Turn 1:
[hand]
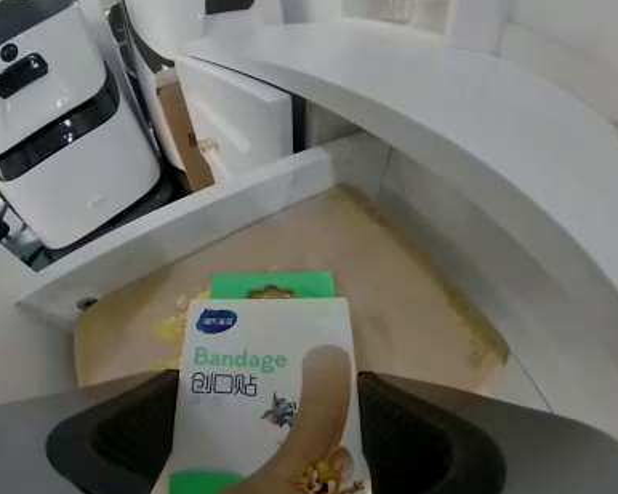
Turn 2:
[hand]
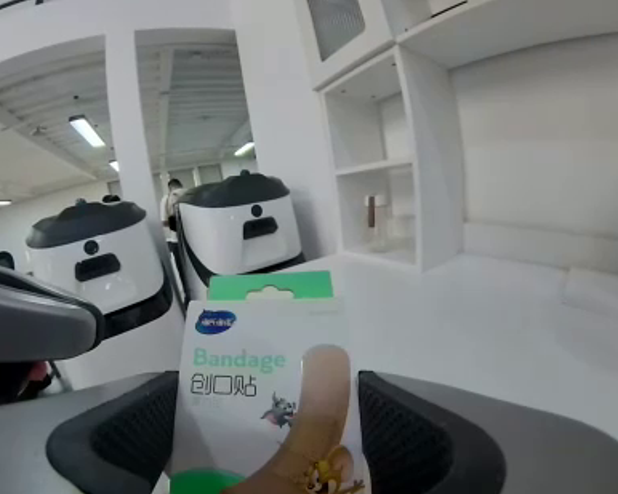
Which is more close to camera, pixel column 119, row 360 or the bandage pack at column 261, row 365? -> The bandage pack at column 261, row 365.
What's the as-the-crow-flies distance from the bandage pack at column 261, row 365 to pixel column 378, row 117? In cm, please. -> 88.7 cm.
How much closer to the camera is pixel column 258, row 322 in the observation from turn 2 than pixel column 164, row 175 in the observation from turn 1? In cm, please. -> 85.1 cm.
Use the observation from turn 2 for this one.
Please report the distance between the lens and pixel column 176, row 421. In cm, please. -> 7.1 cm.
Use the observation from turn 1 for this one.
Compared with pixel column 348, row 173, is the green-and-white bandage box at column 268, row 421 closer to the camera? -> Yes.
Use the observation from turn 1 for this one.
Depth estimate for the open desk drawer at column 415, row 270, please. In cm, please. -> 14.0 cm.
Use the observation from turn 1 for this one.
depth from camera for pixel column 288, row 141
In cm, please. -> 16.3 cm.
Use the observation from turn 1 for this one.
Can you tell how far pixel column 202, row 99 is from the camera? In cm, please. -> 28.4 cm.
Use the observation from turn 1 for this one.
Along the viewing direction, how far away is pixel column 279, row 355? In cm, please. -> 8.2 cm.
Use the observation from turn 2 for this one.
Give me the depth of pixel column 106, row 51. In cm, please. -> 103.0 cm.
